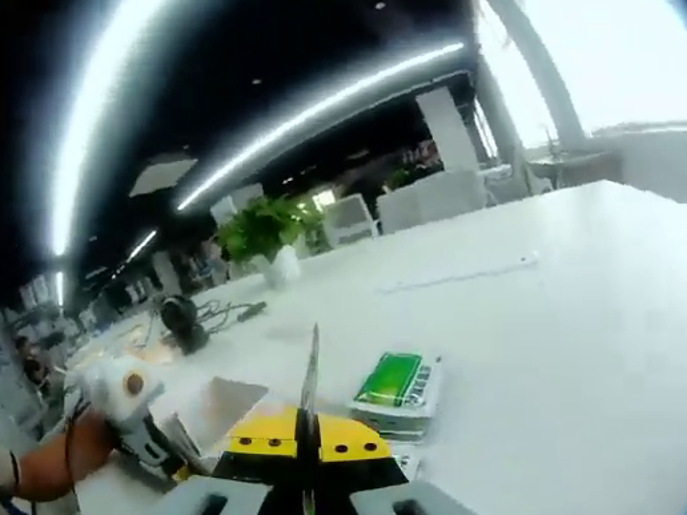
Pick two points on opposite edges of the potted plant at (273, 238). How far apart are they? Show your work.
Physical span ≈ 24.6 cm
Edges: (247, 263), (301, 214)
Apparent span = √((301 − 247)² + (263 − 214)²) = 73 px
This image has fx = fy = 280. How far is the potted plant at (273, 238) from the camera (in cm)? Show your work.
Distance = focal length × physical span / apparent span = 280 × 24.6 / 73 = 94.4 cm
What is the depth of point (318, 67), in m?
2.598
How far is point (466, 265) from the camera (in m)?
0.461
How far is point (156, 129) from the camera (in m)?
2.497
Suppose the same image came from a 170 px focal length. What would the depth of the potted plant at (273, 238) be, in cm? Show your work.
Distance = focal length × physical span / apparent span = 170 × 24.6 / 73 = 57.3 cm
